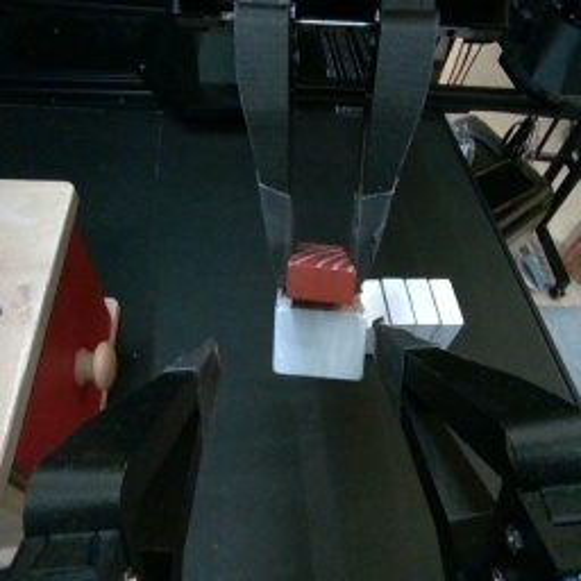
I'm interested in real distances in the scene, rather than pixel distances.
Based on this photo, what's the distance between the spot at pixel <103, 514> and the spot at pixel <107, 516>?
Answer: It's about 0.1 cm.
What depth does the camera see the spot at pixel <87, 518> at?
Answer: About 6.8 cm from the camera.
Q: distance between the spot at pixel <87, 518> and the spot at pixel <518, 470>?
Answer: Estimated: 8.6 cm.
